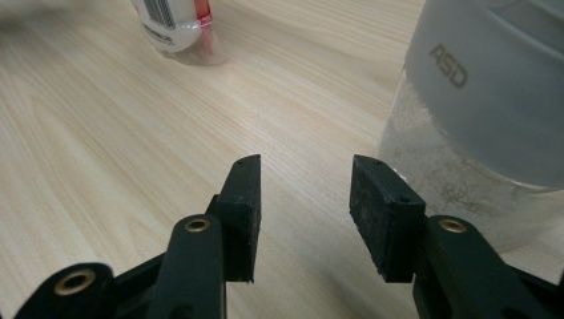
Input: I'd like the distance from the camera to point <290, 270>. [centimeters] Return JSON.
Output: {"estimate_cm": 13.6}
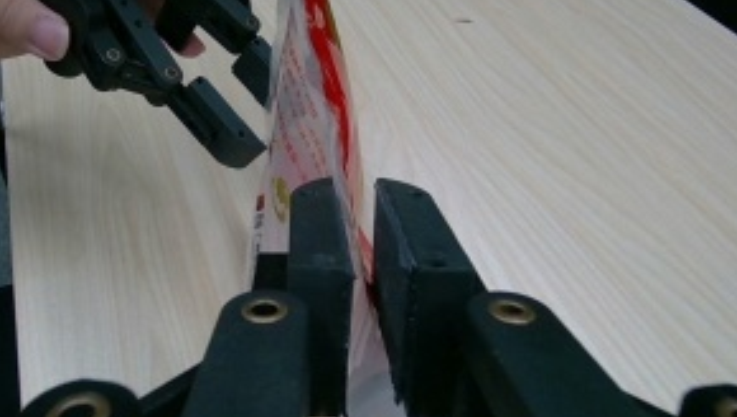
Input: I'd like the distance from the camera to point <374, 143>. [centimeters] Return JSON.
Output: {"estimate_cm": 38.8}
